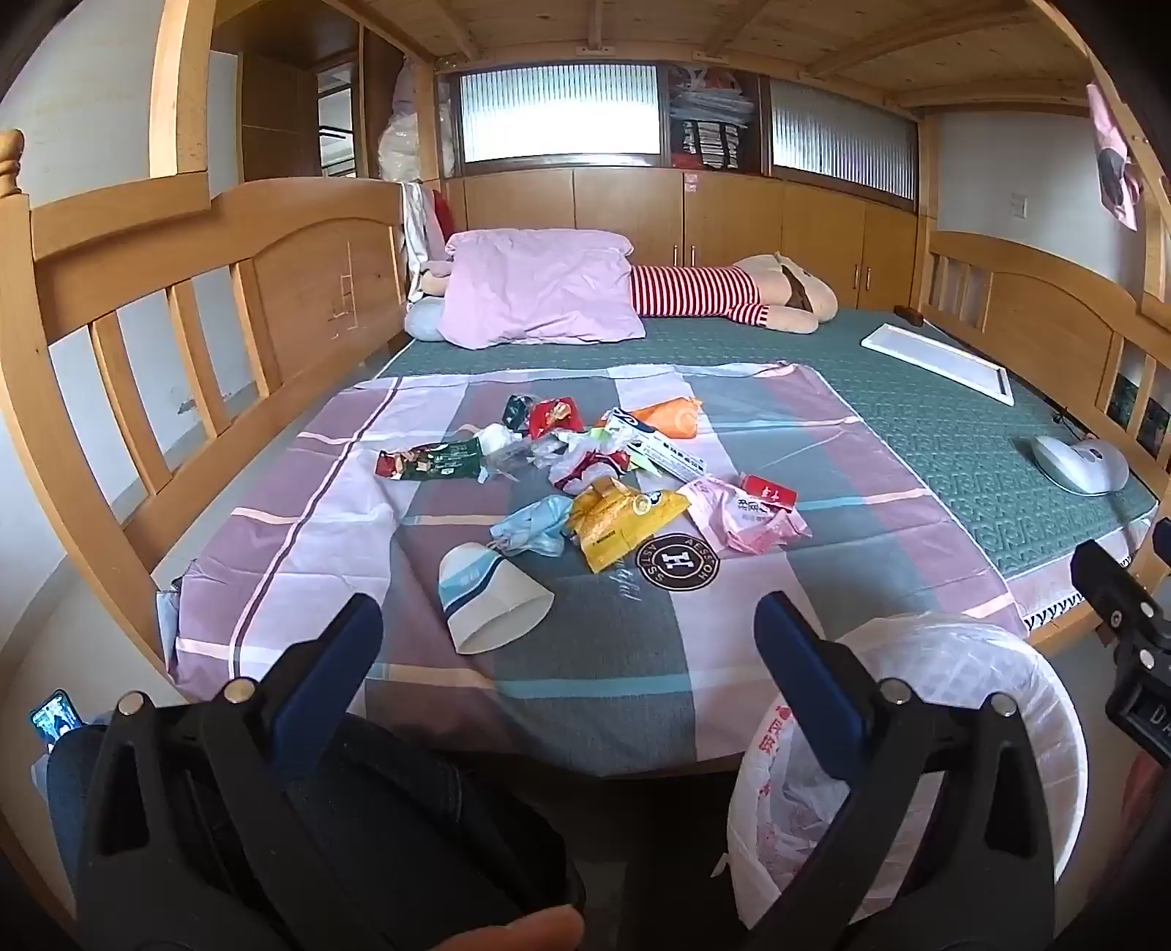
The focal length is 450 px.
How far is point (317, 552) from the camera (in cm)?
44.2
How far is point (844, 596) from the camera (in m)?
0.361
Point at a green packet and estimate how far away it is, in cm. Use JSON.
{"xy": [437, 460], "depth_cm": 55.8}
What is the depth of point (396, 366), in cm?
96.2
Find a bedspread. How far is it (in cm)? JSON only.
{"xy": [636, 675], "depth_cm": 32.3}
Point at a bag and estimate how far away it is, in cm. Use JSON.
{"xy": [913, 645], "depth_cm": 23.9}
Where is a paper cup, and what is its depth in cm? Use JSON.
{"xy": [489, 599], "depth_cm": 34.8}
